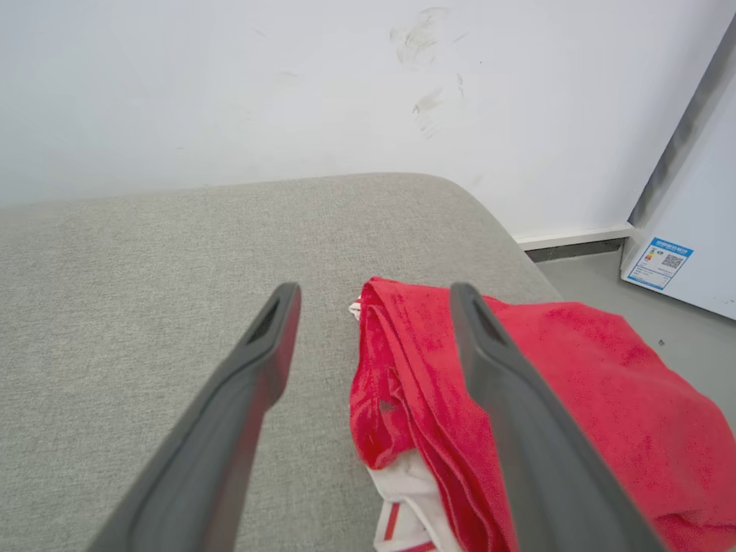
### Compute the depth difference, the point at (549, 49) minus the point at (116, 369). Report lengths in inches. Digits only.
13.4

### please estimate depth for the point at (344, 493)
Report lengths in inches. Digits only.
7.1

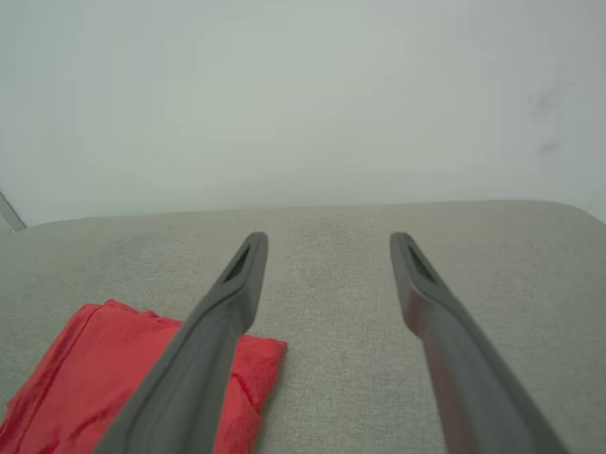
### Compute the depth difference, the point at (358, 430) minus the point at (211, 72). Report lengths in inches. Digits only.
-15.5

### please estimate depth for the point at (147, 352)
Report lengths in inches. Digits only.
11.3

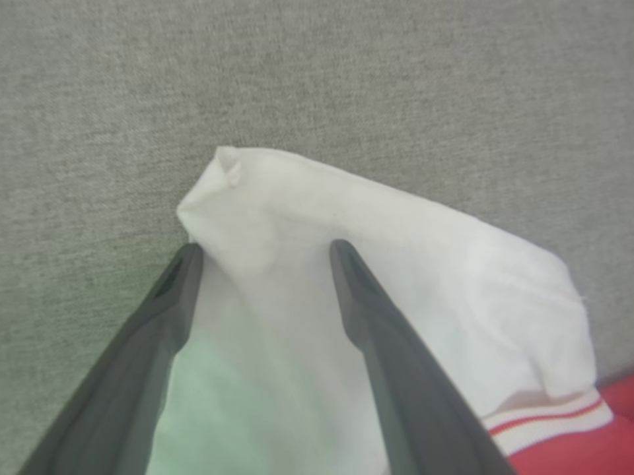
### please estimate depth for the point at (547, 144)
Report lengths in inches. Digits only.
5.3

